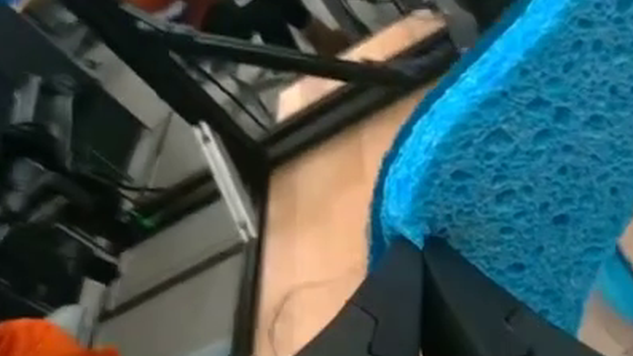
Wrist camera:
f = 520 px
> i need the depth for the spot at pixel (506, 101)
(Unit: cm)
Approx. 10.0 centimeters
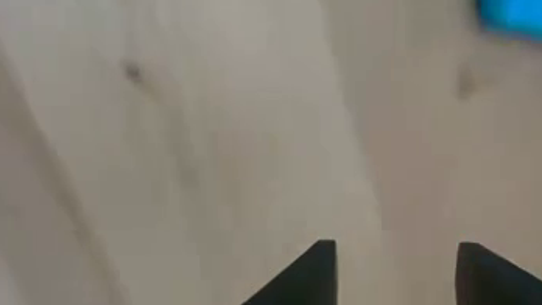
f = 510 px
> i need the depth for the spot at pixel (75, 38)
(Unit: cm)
Approx. 15.7 centimeters
